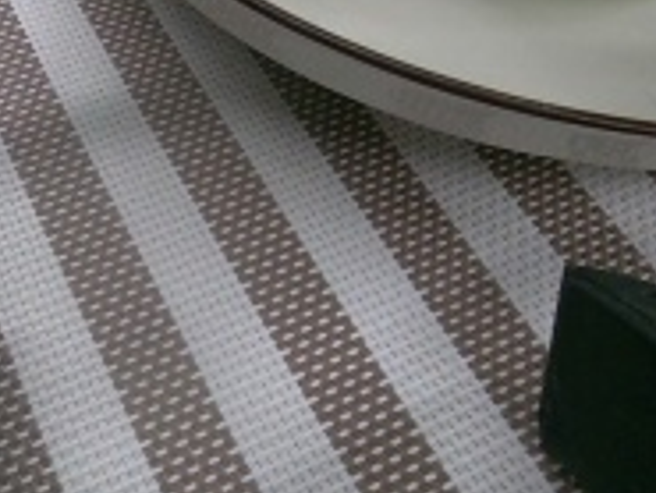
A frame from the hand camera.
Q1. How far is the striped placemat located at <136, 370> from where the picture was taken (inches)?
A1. 4.0 inches

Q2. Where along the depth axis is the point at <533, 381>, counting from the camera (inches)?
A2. 4.4 inches

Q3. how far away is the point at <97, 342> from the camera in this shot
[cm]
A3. 10.4 centimetres

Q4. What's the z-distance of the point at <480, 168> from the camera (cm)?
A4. 13.0 centimetres

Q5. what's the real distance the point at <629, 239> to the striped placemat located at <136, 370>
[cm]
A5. 7.8 centimetres

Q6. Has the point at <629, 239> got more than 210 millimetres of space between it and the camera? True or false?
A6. false

